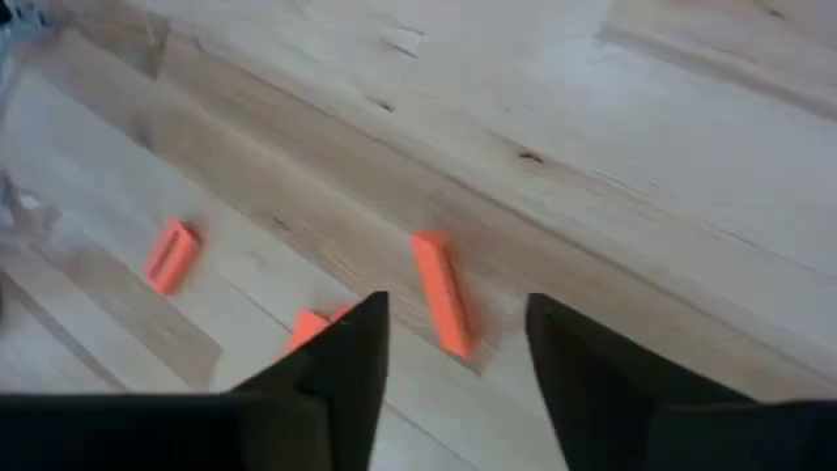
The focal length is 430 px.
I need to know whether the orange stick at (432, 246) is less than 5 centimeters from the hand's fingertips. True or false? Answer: false
